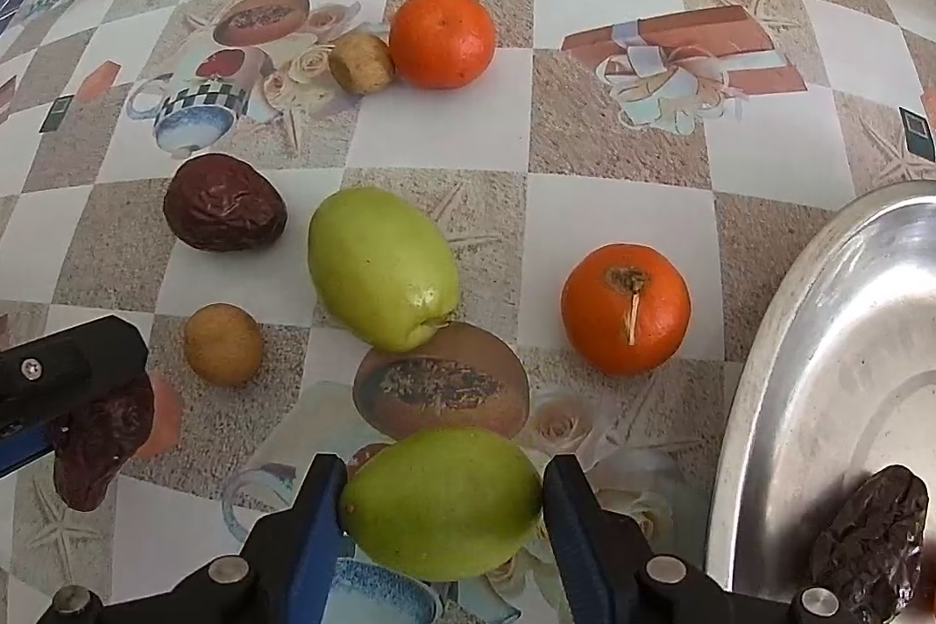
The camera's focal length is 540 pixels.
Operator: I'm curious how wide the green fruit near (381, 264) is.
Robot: 4.8 cm
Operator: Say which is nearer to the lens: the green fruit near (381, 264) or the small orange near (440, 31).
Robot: the green fruit
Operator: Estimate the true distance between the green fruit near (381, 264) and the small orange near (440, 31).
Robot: 9.1 cm
